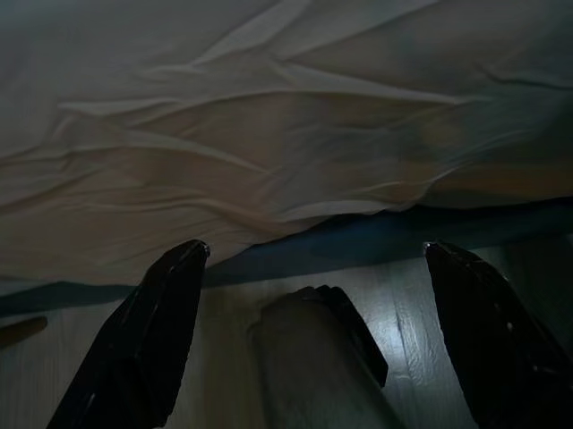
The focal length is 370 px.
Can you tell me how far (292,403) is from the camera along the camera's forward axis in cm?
17.0

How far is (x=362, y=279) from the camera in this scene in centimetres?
55.3

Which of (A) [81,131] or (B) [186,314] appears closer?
(B) [186,314]

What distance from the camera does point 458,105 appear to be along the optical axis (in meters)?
0.150

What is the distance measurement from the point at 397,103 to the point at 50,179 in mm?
155

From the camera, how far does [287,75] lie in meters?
0.128

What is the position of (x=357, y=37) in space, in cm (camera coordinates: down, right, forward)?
(-5.7, 2.2, 11.6)

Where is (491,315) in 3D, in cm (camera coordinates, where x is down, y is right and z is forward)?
(2.2, 4.3, 7.8)

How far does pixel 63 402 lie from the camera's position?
61 mm

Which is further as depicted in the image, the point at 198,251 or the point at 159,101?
the point at 159,101

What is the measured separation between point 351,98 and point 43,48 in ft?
0.352

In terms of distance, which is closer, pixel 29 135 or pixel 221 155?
pixel 29 135

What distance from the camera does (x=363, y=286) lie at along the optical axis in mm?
548

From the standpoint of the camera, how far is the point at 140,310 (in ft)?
0.247

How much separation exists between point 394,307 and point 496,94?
0.439 metres

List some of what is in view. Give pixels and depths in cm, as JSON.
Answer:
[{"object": "hanging cream sheet", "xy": [268, 134], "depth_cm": 15.8}]

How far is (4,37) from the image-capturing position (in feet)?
0.391

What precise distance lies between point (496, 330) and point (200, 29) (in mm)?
115
